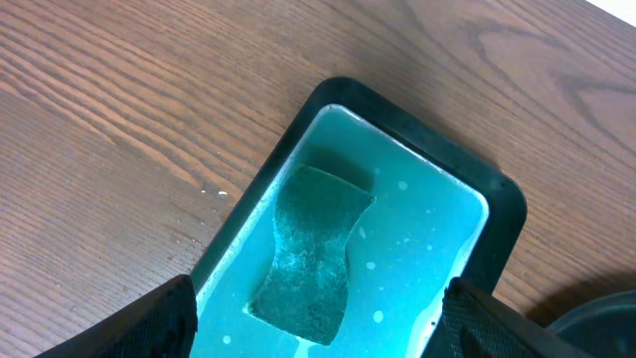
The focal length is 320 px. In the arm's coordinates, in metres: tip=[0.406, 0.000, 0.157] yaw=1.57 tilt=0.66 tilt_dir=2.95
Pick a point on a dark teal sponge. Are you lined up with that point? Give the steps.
Dark teal sponge: at (310, 248)
Going straight down, the gripper lands at: (292, 263)
Offset right in the picture ≈ 0.012 m
Offset up in the picture ≈ 0.011 m
Picture right, in the arm's axes = (cos(yaw), sin(yaw)) = (cos(1.57), sin(1.57)) = (0.001, 1.000)
Picture up, in the arm's axes = (-sin(yaw), cos(yaw)) = (-1.000, 0.001)
Move = offset right × picture right + offset up × picture up = 0.012 × (0.001, 1.000) + 0.011 × (-1.000, 0.001) = (-0.011, 0.012) m
Target = tip + move = (0.406, 0.000) + (-0.011, 0.012) = (0.395, 0.012) m
Distance to move = √((-0.011)² + 0.012²) = 0.016 m
Lined up (within 0.02 m)? 0.016 < 0.02, so yes
